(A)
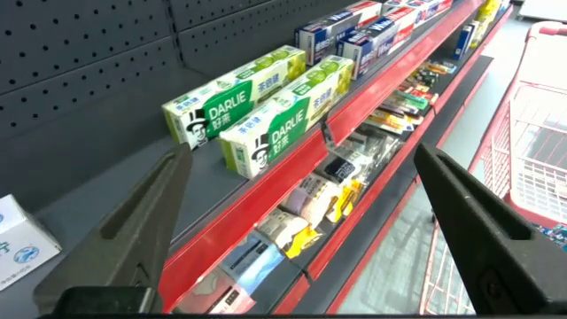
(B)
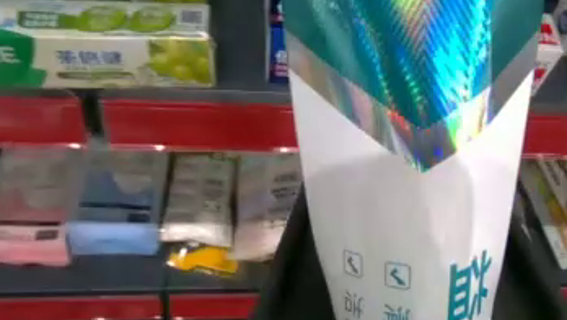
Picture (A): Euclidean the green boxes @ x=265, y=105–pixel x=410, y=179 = 1.196 m
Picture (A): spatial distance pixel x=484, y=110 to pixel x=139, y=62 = 2.149 m
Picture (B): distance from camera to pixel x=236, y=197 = 0.813 m
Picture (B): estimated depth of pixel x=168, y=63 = 0.395 m
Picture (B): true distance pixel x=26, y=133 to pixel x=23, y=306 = 0.432 m
